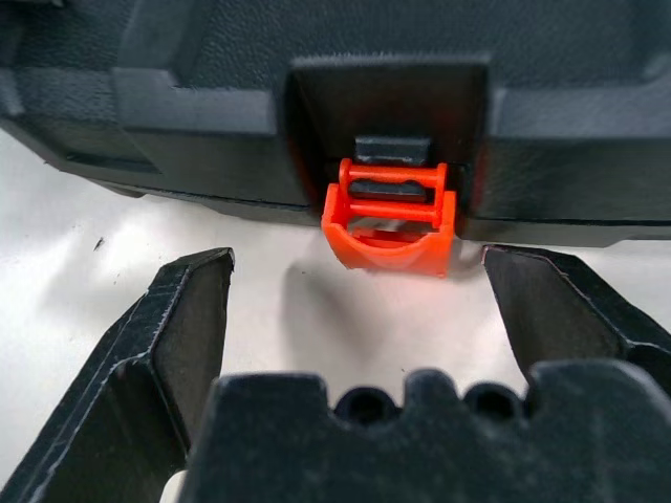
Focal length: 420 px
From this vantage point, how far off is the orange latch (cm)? 9.6
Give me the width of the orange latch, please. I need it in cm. 2.8
